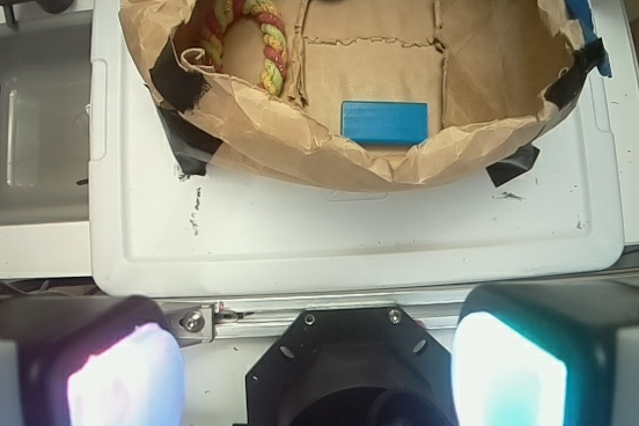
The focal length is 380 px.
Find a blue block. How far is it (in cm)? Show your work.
Pixel: (383, 123)
Edges: (342, 124), (427, 124)
Apparent span = 427 - 342 = 85 px
Physical span ≈ 6.3 cm
Distance from the camera = focal length × physical span / apparent span = 380 × 6.3 / 85 = 28.2 cm
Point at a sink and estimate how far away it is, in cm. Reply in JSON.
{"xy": [14, 123], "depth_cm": 34.3}
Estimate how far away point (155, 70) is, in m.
0.18
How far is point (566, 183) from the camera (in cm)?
28.8
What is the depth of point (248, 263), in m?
0.29
